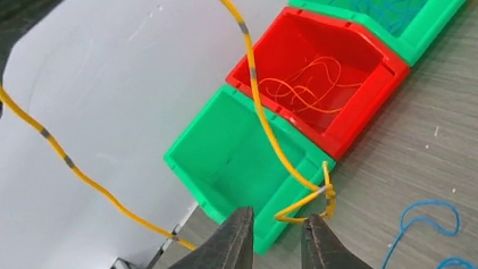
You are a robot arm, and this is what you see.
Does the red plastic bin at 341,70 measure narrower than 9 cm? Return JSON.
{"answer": false}
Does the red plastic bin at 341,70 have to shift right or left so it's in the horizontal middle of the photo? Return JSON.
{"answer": "left"}
